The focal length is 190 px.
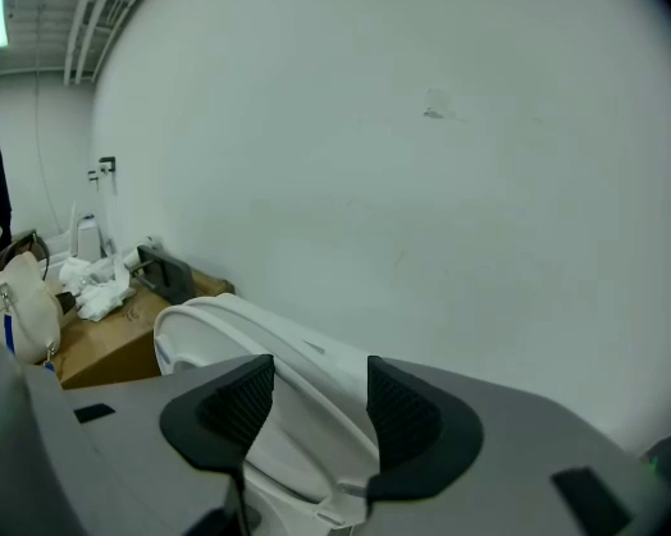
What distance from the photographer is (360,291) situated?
0.341m

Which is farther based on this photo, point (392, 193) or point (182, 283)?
point (182, 283)

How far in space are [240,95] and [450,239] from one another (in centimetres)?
49.5

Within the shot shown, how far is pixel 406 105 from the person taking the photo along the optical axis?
0.220 meters

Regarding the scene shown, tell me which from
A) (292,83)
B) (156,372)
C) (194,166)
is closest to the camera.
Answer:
(292,83)

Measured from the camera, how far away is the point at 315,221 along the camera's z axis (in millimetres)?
332

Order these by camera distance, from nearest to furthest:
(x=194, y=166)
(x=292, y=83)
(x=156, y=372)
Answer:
(x=292, y=83) < (x=156, y=372) < (x=194, y=166)

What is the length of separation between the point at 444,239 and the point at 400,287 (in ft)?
0.334

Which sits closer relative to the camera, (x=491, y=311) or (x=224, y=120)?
(x=491, y=311)

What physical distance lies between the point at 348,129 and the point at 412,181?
0.416ft

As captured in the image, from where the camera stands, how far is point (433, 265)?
28.1 centimetres

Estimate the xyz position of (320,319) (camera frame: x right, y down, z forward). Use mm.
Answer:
(-30, 107, 394)

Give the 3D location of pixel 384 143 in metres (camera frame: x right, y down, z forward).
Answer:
(0.076, -0.181, 0.251)

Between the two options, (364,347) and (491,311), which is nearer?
(491,311)

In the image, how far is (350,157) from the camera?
0.902 ft

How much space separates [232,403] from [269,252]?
13.93 inches

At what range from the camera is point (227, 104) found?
31.1 centimetres

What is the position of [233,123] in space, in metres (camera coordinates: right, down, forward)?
(-0.217, -0.318, 0.323)

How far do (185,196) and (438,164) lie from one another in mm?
637

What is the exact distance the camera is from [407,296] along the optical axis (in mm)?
311

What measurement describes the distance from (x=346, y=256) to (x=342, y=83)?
0.951 feet

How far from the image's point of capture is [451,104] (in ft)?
0.648

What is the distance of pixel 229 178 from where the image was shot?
0.373 meters
